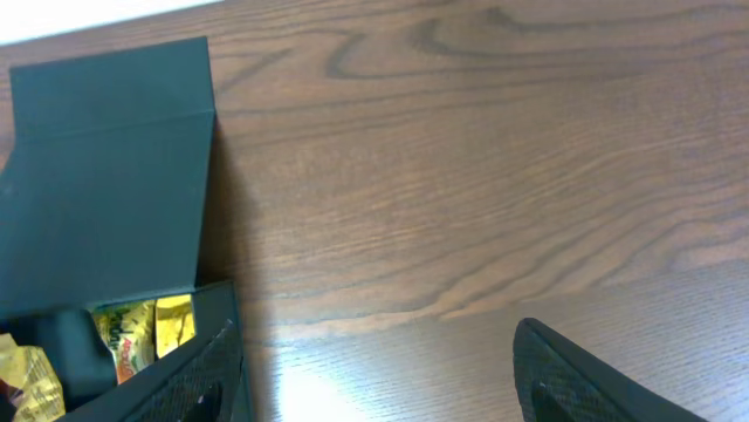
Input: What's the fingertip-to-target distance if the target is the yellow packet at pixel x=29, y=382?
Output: 30.8 centimeters
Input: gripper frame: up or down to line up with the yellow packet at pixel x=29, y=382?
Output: down
